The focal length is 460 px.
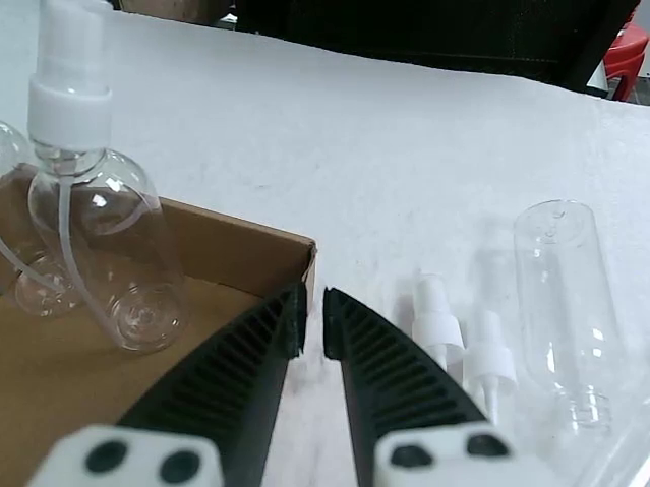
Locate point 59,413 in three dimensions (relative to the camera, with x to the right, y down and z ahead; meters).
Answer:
(-0.114, 0.073, 0.199)

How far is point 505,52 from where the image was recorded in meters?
0.46

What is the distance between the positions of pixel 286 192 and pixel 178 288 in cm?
9.4

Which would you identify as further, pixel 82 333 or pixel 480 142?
pixel 480 142

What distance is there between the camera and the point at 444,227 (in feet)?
0.92

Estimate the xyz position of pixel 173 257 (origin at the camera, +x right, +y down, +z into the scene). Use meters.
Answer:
(-0.075, 0.007, 0.228)

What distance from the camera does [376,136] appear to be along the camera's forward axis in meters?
0.33

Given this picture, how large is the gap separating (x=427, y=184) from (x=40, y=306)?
233 millimetres

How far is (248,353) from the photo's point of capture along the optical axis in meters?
0.11

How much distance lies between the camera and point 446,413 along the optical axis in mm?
87

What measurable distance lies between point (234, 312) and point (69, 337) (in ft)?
0.26

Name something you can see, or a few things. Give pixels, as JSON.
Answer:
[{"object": "open clear bottle", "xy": [564, 294]}]

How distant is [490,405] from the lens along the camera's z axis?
0.683 feet

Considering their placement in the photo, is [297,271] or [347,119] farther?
[347,119]

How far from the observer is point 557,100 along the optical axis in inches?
14.77

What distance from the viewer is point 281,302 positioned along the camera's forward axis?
0.426ft

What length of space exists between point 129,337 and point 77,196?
0.09 meters

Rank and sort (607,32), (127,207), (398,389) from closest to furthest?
(398,389)
(127,207)
(607,32)
